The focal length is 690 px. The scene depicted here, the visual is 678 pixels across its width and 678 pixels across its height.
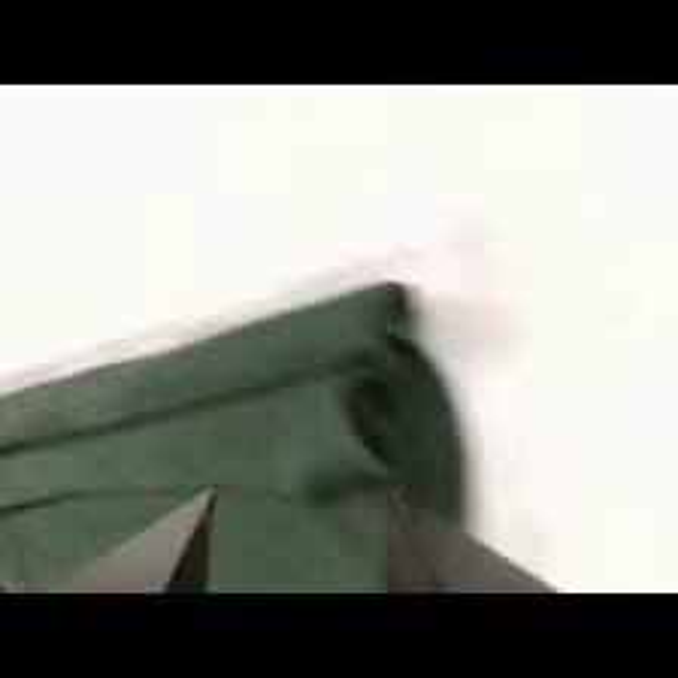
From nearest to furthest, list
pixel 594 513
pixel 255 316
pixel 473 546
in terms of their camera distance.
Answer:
pixel 473 546 < pixel 594 513 < pixel 255 316

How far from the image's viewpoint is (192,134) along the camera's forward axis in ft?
0.965

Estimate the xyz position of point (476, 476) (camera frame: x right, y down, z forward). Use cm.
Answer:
(6.3, 3.4, 23.8)

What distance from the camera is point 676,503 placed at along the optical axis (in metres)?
0.195

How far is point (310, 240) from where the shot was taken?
257 mm

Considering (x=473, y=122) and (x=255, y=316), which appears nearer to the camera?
(x=473, y=122)

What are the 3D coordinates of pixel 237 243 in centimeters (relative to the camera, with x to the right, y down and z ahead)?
(-2.3, -5.4, 28.4)

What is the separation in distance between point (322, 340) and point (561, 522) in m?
0.105

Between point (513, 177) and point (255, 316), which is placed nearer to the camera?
point (513, 177)

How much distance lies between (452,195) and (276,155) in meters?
0.075

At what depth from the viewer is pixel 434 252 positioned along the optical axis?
8.96 inches

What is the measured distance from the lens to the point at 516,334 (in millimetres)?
213

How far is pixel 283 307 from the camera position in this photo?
280mm

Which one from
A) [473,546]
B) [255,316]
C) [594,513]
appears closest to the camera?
[473,546]

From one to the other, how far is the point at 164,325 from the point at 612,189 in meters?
0.211

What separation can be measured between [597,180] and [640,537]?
0.104 metres

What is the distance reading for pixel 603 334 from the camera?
0.195 metres

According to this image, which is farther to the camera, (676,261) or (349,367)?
(349,367)

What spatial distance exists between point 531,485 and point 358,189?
0.375ft

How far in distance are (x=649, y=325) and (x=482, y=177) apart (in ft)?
0.213

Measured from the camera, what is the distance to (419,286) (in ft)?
0.771

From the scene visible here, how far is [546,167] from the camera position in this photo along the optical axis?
0.647 feet

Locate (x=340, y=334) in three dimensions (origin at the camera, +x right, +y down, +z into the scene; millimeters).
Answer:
(17, -16, 259)
